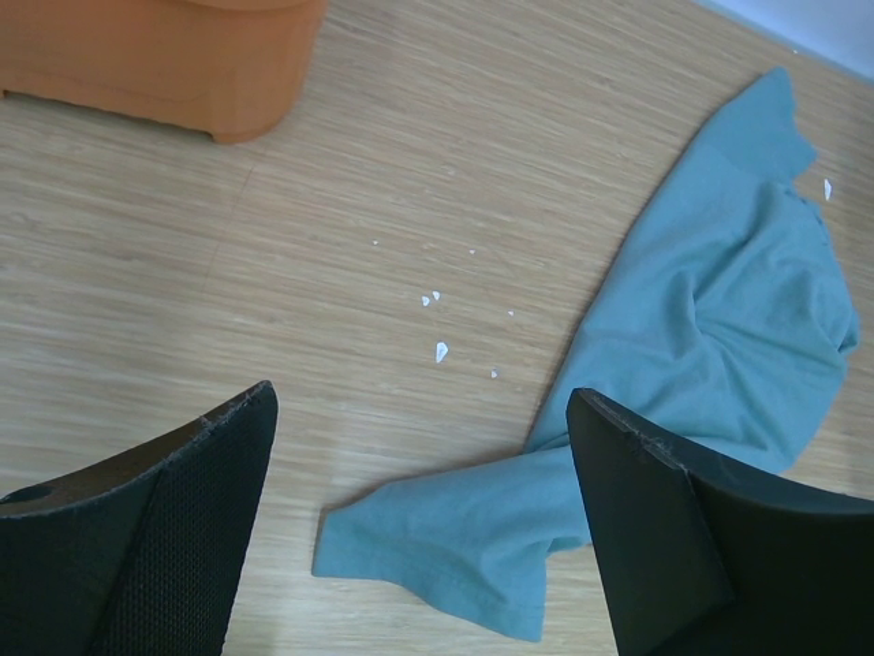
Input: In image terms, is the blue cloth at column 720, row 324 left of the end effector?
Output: Nope
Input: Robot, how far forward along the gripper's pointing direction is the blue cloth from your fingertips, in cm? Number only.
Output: 23.1
